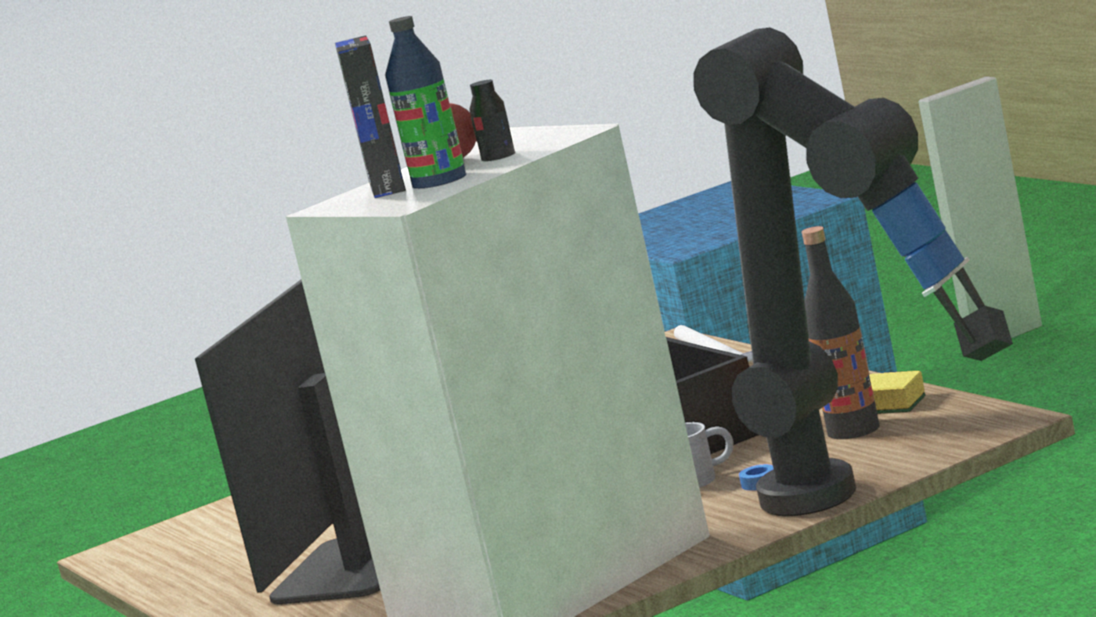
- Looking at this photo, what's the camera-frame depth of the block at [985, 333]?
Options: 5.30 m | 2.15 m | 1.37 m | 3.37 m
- 3.37 m
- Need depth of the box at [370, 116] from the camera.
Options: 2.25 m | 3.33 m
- 3.33 m
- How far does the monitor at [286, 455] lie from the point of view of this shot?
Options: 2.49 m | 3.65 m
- 3.65 m
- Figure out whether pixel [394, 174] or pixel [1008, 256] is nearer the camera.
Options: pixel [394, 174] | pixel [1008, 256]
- pixel [394, 174]
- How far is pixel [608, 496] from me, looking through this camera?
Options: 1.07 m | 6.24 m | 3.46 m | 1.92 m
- 3.46 m
